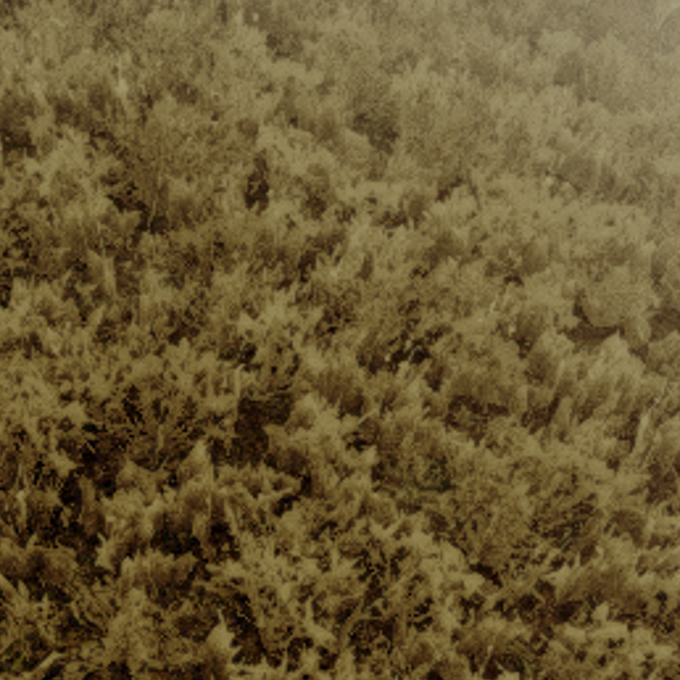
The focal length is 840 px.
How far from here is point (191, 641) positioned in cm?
333

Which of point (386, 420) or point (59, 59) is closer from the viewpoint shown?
point (386, 420)

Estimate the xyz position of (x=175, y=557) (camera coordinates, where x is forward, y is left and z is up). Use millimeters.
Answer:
(3675, 671, -937)

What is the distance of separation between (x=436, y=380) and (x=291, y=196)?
1.53m

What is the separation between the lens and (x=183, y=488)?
359 cm

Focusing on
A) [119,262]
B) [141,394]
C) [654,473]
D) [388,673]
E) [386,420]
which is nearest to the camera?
[388,673]

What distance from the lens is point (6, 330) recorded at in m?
3.97

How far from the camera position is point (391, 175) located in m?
5.56

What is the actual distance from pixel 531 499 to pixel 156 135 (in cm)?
286

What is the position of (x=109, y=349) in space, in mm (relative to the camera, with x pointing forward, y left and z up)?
(4040, 1007, -61)

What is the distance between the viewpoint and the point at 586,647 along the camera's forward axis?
3308 mm

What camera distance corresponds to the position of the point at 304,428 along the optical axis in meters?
4.09

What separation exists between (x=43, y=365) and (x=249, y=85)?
2749 mm

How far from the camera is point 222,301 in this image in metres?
4.21

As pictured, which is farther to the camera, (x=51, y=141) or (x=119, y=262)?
(x=51, y=141)

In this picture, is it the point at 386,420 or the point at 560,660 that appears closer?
the point at 560,660

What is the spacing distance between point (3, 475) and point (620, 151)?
4.83 meters

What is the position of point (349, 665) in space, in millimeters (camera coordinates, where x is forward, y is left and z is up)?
(3004, -47, -1185)

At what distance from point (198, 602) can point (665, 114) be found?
16.5 feet

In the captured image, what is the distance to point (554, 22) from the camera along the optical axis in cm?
782

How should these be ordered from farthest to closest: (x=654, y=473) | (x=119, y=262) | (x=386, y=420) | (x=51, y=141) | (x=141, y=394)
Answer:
(x=51, y=141) → (x=119, y=262) → (x=654, y=473) → (x=386, y=420) → (x=141, y=394)

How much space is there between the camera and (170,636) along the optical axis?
340cm

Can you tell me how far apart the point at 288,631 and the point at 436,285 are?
1.96 m
